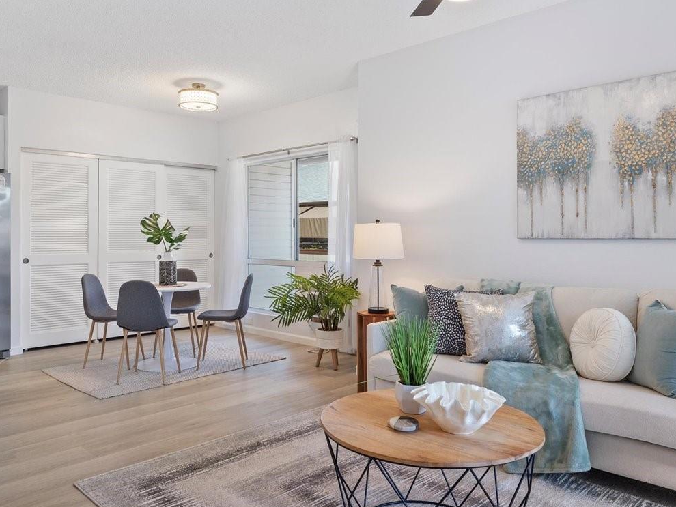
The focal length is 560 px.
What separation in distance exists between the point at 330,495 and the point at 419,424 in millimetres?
732

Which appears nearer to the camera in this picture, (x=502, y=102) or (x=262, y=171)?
(x=502, y=102)

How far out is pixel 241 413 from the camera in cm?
369

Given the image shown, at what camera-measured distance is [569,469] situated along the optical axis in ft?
8.95

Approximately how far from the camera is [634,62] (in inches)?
136

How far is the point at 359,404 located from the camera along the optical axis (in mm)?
2378

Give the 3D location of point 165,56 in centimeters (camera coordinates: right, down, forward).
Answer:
(-141, -160, 440)

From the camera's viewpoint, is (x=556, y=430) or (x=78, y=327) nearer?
(x=556, y=430)

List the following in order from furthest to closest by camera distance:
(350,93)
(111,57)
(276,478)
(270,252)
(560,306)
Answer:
(270,252), (350,93), (111,57), (560,306), (276,478)

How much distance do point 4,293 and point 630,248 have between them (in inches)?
204

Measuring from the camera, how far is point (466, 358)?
336cm

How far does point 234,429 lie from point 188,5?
265cm

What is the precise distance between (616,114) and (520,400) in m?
1.83

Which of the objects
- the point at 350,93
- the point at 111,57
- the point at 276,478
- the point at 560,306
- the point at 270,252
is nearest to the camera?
the point at 276,478

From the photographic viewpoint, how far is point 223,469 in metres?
2.82

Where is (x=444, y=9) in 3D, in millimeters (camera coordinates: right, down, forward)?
(679, -1592, 3700)

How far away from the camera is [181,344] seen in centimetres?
592

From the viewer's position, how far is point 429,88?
14.3 ft

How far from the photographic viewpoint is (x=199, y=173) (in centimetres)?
693

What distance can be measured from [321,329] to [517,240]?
1903 millimetres

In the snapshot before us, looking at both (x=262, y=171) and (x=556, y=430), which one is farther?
(x=262, y=171)

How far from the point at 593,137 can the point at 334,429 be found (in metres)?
2.57

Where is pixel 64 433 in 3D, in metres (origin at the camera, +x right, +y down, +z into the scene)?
(-1.62, 1.06, 3.20)
